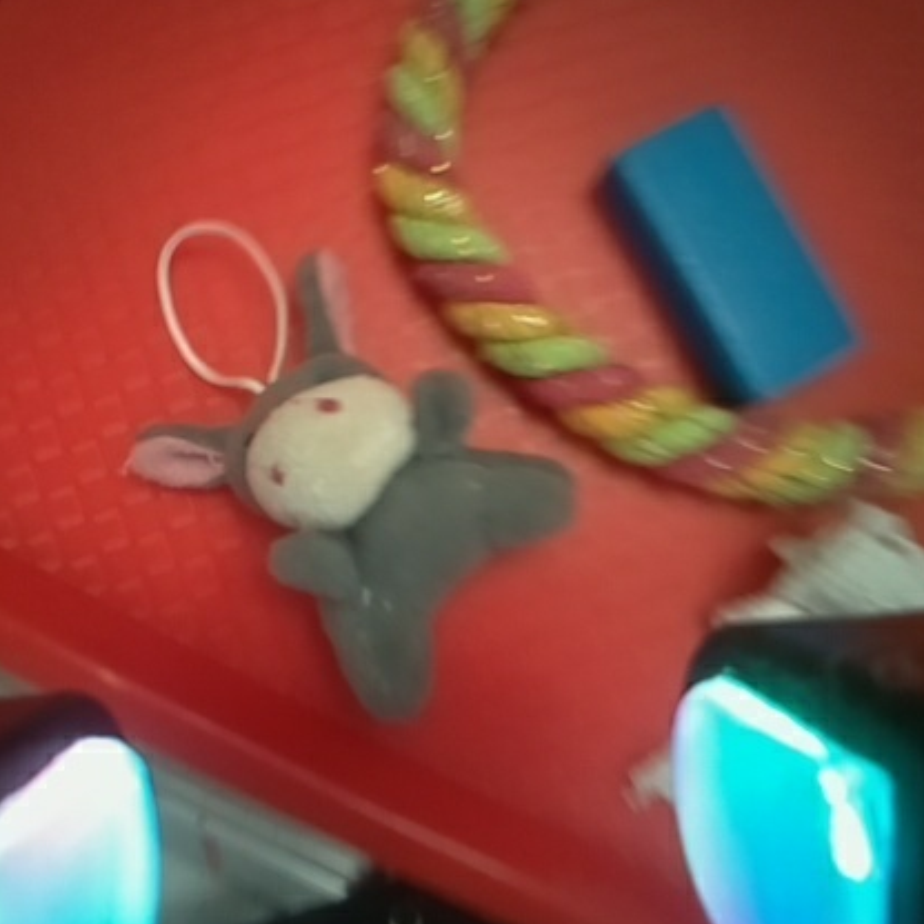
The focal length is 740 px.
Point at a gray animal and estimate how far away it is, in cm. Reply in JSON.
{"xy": [378, 491], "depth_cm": 12.8}
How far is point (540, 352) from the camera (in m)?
0.150
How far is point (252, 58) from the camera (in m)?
0.165
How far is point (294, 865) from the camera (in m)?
0.154
